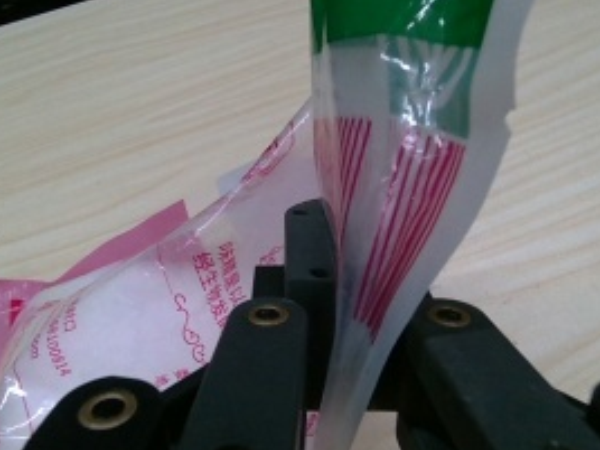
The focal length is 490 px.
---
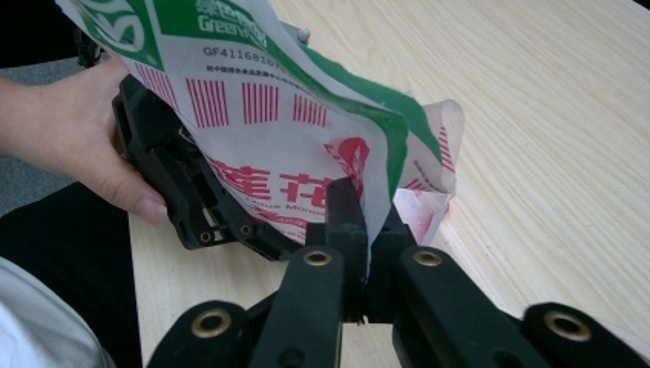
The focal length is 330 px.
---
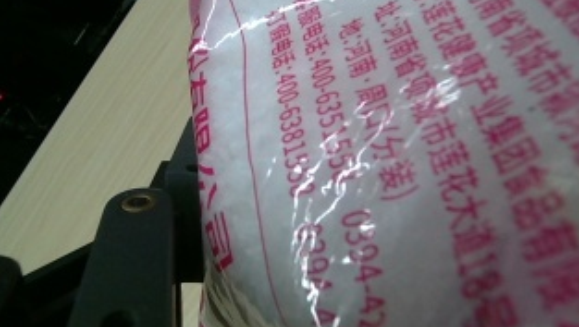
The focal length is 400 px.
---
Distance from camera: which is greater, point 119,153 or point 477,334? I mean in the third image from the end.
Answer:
point 119,153
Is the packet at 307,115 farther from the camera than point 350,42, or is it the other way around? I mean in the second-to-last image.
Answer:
point 350,42
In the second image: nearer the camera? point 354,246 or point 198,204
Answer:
point 354,246
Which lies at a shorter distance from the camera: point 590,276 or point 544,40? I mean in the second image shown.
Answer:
point 590,276
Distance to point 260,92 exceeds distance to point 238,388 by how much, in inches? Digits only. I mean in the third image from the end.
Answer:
8.5
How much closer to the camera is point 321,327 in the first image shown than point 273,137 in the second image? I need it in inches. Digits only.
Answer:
0.8
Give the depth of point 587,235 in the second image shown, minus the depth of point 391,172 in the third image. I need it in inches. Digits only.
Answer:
6.6
